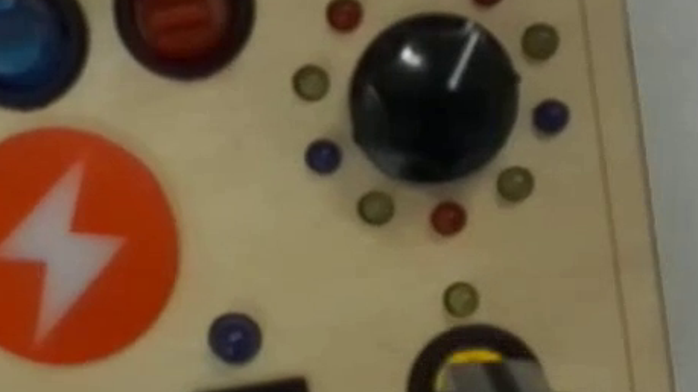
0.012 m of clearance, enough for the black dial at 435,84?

No

